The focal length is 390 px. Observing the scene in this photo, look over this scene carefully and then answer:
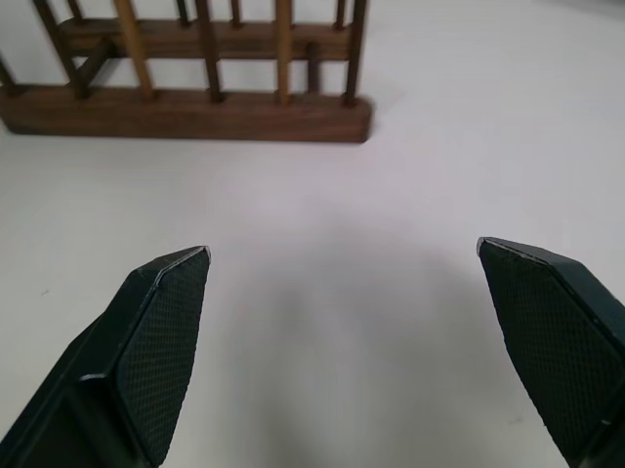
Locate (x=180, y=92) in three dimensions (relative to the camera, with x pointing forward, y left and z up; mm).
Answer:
(215, 72, 80)

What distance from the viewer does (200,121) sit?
0.685 ft

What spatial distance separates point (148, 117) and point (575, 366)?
0.214m

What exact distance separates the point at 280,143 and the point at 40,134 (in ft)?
0.451

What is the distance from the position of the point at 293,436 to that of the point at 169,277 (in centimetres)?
7.3

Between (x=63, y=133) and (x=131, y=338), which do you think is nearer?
(x=131, y=338)

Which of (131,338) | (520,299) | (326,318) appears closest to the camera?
(131,338)

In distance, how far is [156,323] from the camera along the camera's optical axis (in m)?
0.069

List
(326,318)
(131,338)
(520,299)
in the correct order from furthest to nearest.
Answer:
1. (326,318)
2. (520,299)
3. (131,338)

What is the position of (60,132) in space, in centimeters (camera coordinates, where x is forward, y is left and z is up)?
(21.7, 14.1, 5.8)

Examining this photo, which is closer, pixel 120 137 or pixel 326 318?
pixel 326 318

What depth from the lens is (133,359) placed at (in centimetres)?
6.1

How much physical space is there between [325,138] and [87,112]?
0.132m

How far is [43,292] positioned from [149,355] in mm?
114

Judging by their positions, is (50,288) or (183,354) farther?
(50,288)

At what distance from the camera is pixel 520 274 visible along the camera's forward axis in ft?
0.271

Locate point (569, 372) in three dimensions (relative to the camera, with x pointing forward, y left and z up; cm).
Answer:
(6.7, -4.5, -2.4)

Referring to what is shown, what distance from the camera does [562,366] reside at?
0.069 metres

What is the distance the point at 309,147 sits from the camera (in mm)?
213

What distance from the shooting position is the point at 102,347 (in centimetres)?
5.9

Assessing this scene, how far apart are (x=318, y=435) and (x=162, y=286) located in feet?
0.256

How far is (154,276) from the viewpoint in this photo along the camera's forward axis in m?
0.073

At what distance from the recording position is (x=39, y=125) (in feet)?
0.705
